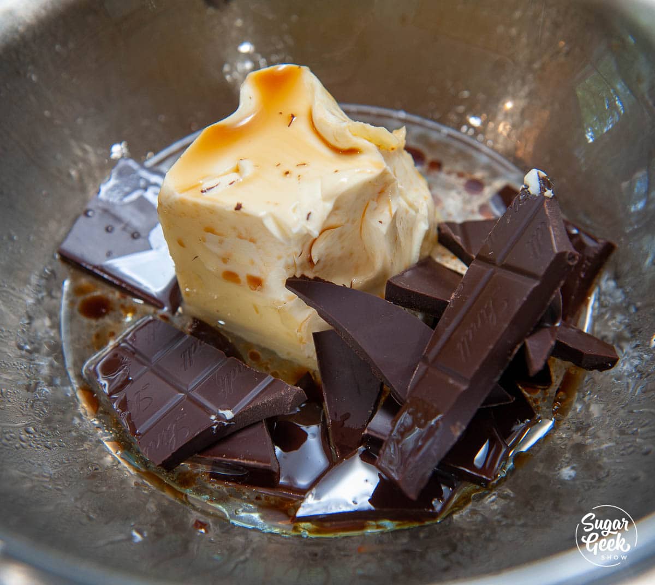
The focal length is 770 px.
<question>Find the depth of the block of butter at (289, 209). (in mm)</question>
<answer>Around 204 millimetres</answer>
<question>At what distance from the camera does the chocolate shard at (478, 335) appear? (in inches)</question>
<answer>Around 7.6 inches</answer>
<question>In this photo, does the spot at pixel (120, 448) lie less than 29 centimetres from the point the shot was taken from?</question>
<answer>Yes</answer>
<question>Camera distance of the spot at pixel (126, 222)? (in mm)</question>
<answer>Around 264 millimetres</answer>
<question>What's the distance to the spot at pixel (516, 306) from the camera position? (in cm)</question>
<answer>Around 19.0 centimetres</answer>
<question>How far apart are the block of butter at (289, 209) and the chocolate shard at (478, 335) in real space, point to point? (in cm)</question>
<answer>Around 5.9 centimetres</answer>
